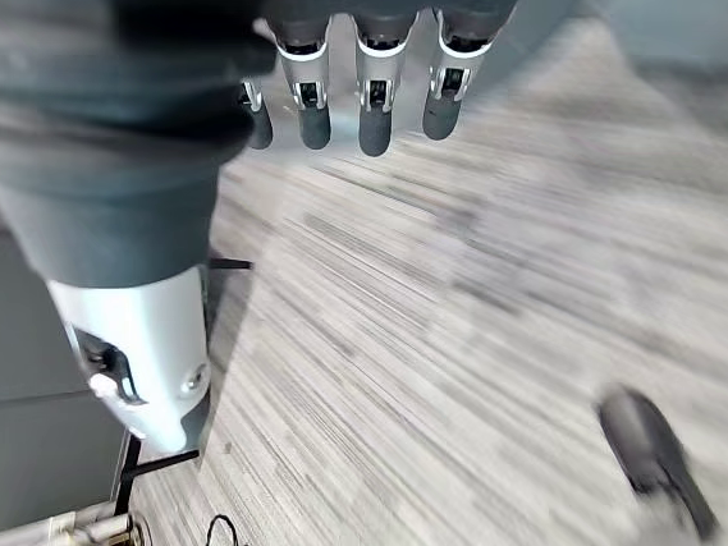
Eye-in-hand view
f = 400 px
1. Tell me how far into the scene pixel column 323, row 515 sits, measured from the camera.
76.0 cm
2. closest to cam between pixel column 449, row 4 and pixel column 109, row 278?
pixel column 449, row 4
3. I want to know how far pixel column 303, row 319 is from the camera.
86.3 cm
